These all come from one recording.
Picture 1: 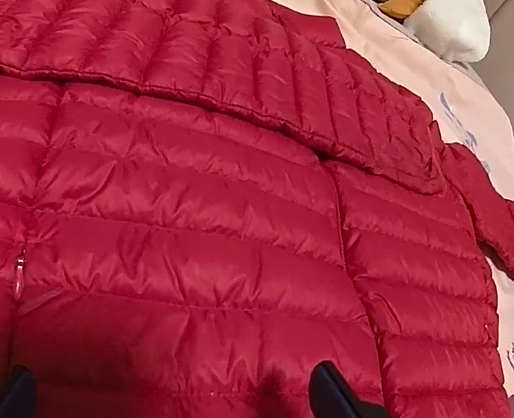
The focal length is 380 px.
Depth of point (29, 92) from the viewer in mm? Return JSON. {"result_mm": 162}
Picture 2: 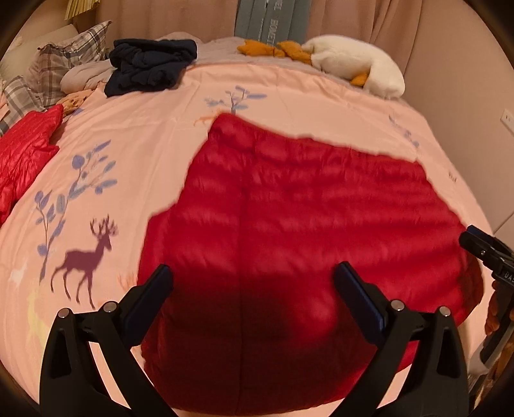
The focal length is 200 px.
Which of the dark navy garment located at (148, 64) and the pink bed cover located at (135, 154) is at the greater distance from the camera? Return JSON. {"result": "dark navy garment"}
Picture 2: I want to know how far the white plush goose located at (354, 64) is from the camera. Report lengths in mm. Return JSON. {"result_mm": 556}
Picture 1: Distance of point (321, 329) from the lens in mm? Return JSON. {"result_mm": 155}
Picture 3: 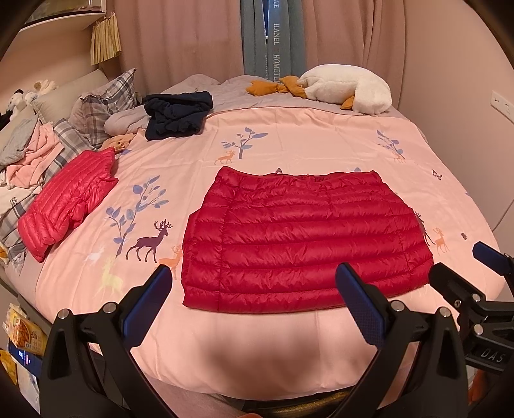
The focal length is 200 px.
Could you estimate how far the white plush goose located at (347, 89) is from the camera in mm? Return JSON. {"result_mm": 715}
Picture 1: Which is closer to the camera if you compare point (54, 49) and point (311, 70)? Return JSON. {"result": "point (54, 49)"}
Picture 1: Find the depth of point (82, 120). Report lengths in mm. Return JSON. {"result_mm": 161}
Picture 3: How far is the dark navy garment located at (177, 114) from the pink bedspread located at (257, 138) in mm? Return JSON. {"result_mm": 342}
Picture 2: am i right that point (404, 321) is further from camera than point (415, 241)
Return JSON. {"result": false}
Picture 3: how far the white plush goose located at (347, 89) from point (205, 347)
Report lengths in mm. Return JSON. {"result_mm": 1025}
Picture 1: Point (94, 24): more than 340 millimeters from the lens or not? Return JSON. {"result": false}
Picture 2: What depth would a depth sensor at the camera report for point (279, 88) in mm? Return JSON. {"result_mm": 529}
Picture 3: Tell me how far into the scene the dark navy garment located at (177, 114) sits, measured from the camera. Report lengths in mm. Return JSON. {"result_mm": 680}
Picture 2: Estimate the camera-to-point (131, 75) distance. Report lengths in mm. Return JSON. {"result_mm": 398}
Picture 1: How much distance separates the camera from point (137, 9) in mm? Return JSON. {"result_mm": 221}
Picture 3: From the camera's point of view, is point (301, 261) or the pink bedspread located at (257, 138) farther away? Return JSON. {"result": "pink bedspread located at (257, 138)"}
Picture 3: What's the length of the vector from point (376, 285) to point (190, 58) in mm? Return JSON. {"result_mm": 1637}
